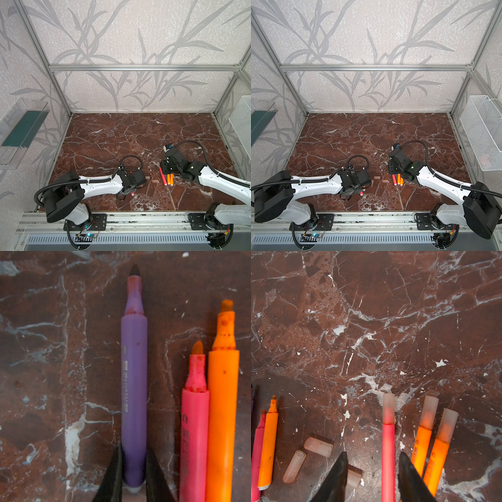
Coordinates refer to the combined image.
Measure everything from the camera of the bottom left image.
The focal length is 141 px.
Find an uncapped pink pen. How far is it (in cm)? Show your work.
Location: (193, 435)
Endpoints: (181, 421), (207, 422)
Apparent size = √((207 - 181)² + (422 - 421)²) = 26 px
Real size ≈ 1.5 cm
Depth = focal length · real size / apparent size = 141 · 1.5 / 26 = 8.1 cm
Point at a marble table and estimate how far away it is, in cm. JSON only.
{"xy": [21, 359], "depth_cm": 9.2}
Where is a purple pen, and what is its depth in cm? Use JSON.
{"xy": [134, 381], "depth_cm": 7.7}
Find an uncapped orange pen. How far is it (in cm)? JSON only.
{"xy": [222, 414], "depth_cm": 8.0}
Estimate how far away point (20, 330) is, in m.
0.090
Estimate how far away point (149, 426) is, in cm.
9.5
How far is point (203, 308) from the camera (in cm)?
8.6
